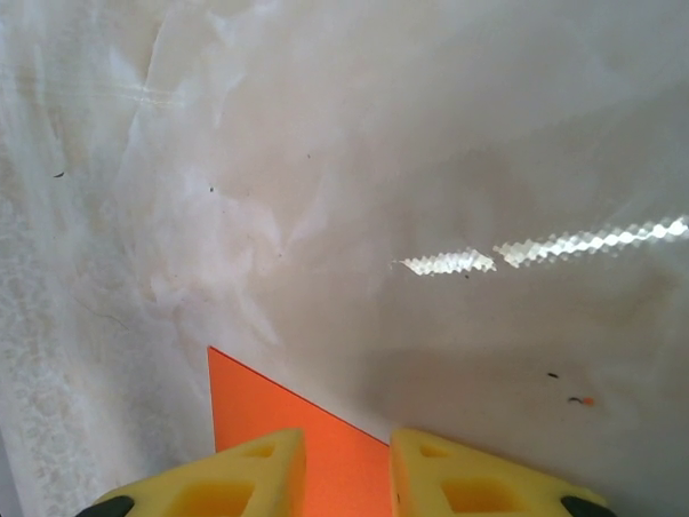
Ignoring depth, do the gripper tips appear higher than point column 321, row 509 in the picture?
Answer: Yes
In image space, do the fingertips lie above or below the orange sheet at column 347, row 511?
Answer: Above
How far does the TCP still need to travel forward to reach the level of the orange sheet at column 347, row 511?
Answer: 0.6 cm
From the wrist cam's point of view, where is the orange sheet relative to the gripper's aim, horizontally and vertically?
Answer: Left: 0.0 cm, then down: 2.7 cm
